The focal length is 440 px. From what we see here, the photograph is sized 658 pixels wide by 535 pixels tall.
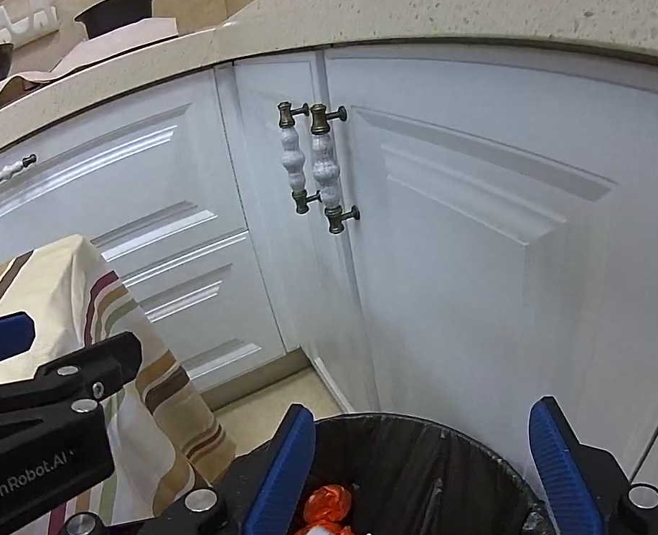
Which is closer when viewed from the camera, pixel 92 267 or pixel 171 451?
pixel 171 451

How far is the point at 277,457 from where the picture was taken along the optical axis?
91 millimetres

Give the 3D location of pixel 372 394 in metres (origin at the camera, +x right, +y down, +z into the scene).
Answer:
(0.058, 0.175, 0.588)

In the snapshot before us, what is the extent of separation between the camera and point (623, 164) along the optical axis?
0.137m

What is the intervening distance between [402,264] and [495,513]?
21.4 cm

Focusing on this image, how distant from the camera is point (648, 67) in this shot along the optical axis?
111 mm

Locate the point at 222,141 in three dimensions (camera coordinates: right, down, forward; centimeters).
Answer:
(-19.5, -22.1, 74.6)

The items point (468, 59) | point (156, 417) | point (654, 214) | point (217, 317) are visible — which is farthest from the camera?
point (217, 317)

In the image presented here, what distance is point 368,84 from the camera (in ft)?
0.987

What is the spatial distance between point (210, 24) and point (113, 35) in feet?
1.524

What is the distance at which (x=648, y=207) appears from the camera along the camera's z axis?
0.133m

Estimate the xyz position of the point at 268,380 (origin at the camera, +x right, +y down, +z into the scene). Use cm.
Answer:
(-15.0, 26.6, 102.7)

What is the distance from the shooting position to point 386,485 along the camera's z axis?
1.178 ft

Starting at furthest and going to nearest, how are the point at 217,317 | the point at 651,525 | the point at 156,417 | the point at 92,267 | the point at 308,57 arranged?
the point at 217,317 > the point at 156,417 > the point at 92,267 > the point at 308,57 > the point at 651,525

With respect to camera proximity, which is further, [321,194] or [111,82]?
[111,82]

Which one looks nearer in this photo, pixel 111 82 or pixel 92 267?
pixel 92 267

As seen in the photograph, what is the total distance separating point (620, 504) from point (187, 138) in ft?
2.534

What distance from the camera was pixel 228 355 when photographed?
37.24 inches

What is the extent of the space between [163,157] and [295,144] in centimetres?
39.5

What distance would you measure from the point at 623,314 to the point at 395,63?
0.653 ft

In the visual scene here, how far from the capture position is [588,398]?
197mm

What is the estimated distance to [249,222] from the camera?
32.85 inches

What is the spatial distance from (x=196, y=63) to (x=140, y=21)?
289 mm
